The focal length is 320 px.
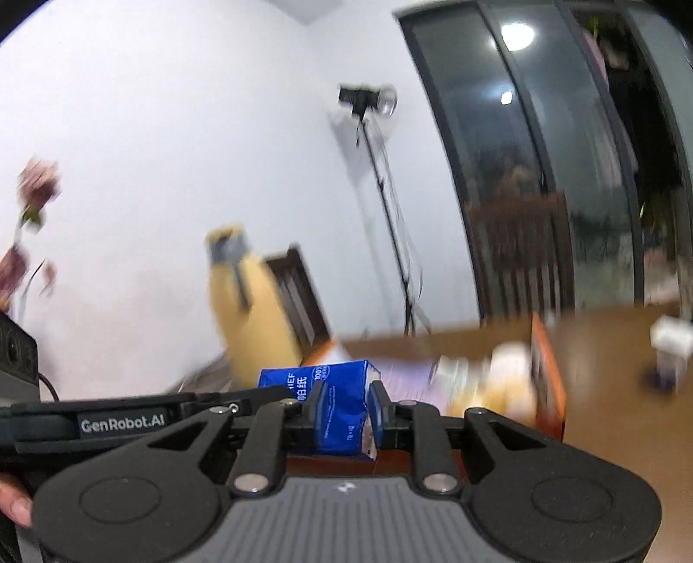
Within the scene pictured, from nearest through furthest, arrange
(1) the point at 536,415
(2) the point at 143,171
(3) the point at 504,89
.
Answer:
(1) the point at 536,415 < (2) the point at 143,171 < (3) the point at 504,89

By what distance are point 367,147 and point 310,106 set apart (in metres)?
0.433

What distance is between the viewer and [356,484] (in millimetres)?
57

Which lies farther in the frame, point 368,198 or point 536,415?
point 368,198

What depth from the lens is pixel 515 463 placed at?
6.0cm

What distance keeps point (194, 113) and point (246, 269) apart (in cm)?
74.0

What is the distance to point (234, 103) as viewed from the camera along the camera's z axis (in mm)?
1008

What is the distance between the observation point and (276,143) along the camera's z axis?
4.106 ft

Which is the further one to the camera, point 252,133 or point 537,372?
point 252,133

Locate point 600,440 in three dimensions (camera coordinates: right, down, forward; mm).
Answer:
(255, 129, 231)

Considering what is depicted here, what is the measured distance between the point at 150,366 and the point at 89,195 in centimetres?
45.3

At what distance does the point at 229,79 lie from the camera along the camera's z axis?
98.2 cm

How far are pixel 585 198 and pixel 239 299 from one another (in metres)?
2.029

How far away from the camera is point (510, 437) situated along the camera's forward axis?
80 mm

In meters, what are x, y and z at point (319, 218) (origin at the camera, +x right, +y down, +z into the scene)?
(-0.137, -0.457, 1.513)

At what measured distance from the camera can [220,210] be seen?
949mm

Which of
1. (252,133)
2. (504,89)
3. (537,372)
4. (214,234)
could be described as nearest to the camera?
(537,372)

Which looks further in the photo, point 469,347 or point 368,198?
point 368,198

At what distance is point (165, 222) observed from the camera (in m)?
0.757

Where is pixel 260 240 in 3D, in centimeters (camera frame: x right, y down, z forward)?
(-31.7, -26.5, 112.1)

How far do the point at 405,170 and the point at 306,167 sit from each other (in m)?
0.647

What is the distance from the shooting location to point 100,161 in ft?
1.832

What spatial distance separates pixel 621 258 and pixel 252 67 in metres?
2.371
